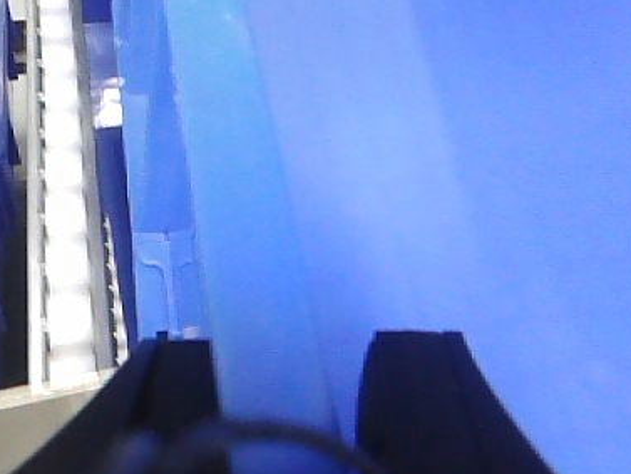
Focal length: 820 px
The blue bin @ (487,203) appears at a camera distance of 34 cm.
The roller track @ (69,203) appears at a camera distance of 47 cm.
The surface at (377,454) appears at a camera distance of 9 cm.
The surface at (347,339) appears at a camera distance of 29 cm.
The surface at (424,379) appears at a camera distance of 10 cm.
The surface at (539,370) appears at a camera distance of 31 cm.
